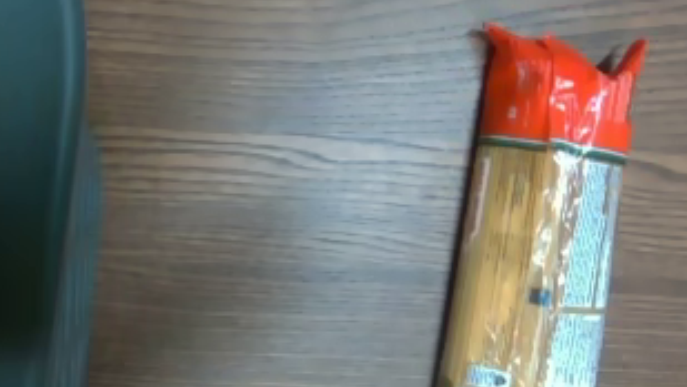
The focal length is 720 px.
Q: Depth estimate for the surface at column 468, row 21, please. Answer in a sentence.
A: The surface at column 468, row 21 appears at a camera distance of 0.407 meters.
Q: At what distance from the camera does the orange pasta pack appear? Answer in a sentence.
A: In camera coordinates, the orange pasta pack has a depth of 0.377 meters.
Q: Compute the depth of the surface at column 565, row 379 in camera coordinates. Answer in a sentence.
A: The surface at column 565, row 379 has a depth from the camera of 0.378 meters.
